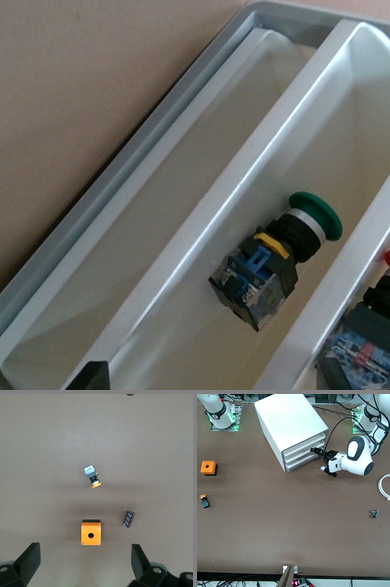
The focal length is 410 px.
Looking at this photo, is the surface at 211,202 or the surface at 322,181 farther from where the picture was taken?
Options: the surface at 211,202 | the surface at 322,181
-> the surface at 322,181
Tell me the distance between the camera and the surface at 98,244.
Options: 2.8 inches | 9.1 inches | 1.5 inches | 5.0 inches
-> 9.1 inches
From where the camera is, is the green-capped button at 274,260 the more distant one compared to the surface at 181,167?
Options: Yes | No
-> No
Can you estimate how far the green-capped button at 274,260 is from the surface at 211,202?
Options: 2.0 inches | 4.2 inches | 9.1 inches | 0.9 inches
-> 2.0 inches
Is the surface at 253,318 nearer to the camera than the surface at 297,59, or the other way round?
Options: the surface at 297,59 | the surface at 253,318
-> the surface at 253,318
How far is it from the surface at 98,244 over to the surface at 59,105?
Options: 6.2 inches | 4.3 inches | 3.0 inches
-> 3.0 inches
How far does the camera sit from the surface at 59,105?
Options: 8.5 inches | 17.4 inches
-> 8.5 inches
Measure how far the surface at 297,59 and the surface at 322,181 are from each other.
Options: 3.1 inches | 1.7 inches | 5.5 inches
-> 3.1 inches
